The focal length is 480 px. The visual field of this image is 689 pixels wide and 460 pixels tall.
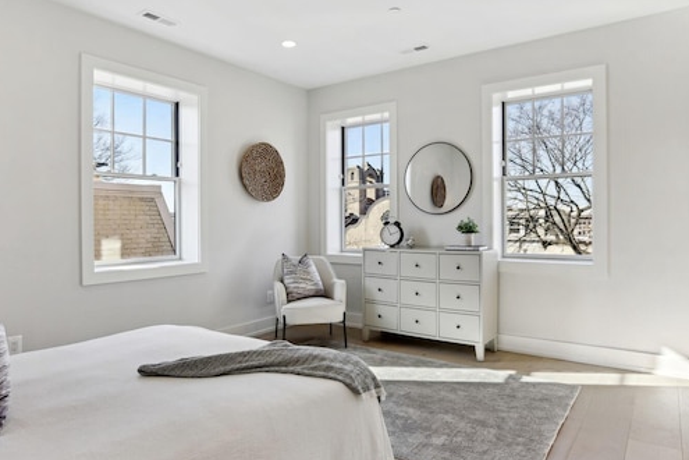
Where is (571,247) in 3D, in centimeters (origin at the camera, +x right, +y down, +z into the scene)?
(193, 14, 415)

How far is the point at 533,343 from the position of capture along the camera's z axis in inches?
165

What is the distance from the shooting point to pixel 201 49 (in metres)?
4.19

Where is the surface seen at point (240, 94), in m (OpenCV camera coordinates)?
(-1.04, -1.35, 4.70)

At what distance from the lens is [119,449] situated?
138 centimetres

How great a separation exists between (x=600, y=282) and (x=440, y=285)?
124cm

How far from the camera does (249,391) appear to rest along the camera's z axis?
1.80 metres

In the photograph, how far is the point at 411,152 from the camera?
4.83 m

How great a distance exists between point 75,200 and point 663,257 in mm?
4299

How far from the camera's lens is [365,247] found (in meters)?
4.95

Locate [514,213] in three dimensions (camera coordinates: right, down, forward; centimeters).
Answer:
(154, -15, 442)

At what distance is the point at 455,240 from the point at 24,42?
12.2ft

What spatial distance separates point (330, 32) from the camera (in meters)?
3.86

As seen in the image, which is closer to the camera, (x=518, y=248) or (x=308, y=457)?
(x=308, y=457)

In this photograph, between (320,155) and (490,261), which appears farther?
(320,155)

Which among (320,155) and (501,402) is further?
(320,155)

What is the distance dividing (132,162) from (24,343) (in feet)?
5.25

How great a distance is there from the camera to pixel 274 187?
5.04 m

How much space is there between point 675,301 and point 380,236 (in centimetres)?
247

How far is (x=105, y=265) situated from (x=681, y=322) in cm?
437

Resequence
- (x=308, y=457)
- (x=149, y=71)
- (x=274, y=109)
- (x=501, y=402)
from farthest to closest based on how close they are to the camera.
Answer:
(x=274, y=109)
(x=149, y=71)
(x=501, y=402)
(x=308, y=457)

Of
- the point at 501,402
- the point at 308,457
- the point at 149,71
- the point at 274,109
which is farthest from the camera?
the point at 274,109

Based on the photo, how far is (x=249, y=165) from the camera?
474 centimetres
